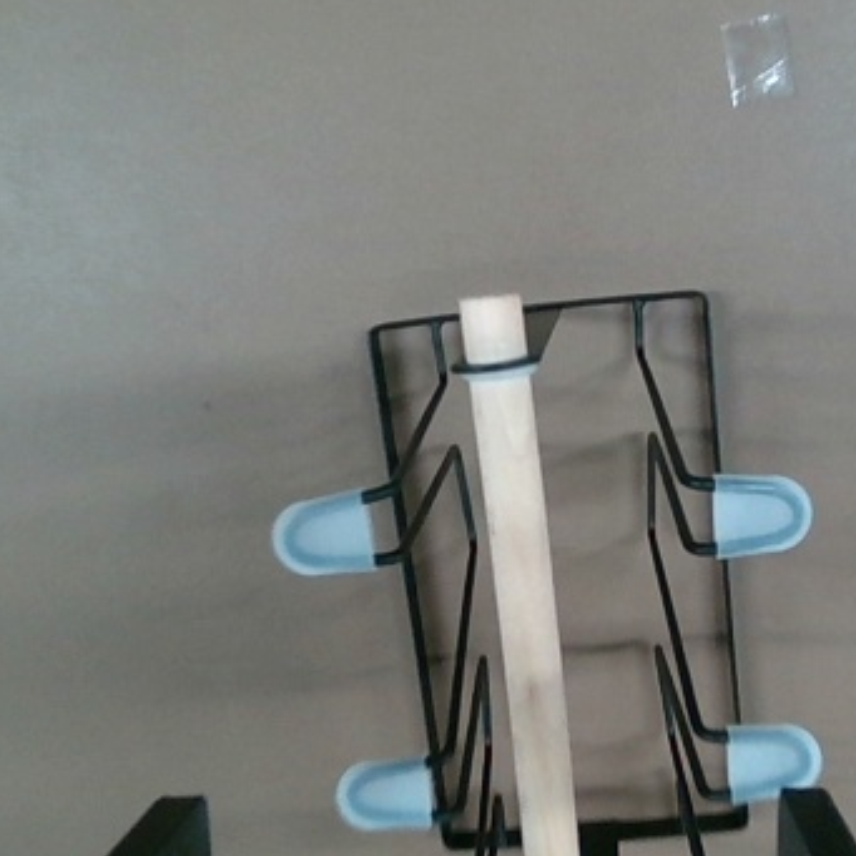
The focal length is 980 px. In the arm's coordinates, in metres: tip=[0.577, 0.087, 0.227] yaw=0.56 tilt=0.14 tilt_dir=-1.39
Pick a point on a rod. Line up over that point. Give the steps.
Rod: at (515, 586)
Going straight down, the gripper lands at: (529, 657)
Error right in the picture ~ -0.002 m
Error up in the picture ~ 0.018 m
Picture right, in the arm's axes = (cos(yaw), sin(yaw)) = (cos(0.56), sin(0.56)) = (0.847, 0.531)
Picture up, in the arm's axes = (-sin(yaw), cos(yaw)) = (-0.531, 0.847)
Move = error right * picture right + error up * picture up = -0.002 * (0.847, 0.531) + 0.018 * (-0.531, 0.847) = (-0.011, 0.014) m
New position = tip + move = (0.577, 0.087) + (-0.011, 0.014) = (0.566, 0.101) m
Distance to move = sqrt((-0.011)**2 + 0.014**2) = 0.018 m
Lined up to begin with (within 0.02 m)? 0.018 < 0.02, so yes
